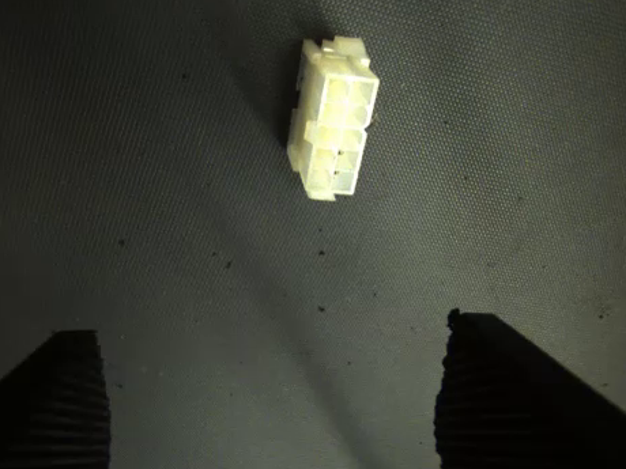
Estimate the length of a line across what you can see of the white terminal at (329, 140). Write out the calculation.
Physical span: about 3.4 cm
Endpoints: (320, 200), (345, 36)
Span in pixels = sqrt((345 - 320)^2 + (200 - 36)^2) = 166 px
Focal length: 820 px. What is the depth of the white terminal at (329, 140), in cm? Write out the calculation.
Distance = focal length * physical span / span in pixels = 820 * 3.4 / 166 = 16.8 cm
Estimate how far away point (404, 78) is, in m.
0.18
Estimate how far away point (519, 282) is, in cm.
20.9
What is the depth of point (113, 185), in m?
0.18
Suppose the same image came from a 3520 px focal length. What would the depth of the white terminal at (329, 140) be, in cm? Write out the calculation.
Distance = focal length * physical span / span in pixels = 3520 * 3.4 / 166 = 72.1 cm
